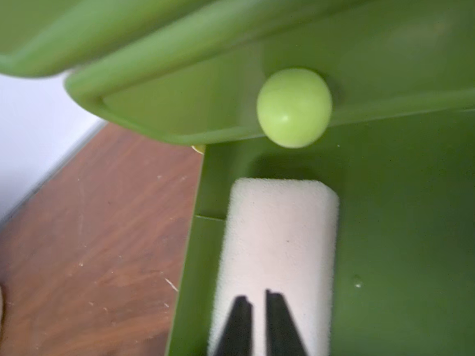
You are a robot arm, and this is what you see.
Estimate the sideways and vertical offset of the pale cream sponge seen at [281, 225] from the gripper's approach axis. 2.2 cm to the right, 3.3 cm down
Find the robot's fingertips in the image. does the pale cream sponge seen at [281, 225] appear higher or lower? higher
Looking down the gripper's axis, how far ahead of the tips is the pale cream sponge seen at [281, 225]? 7.9 cm
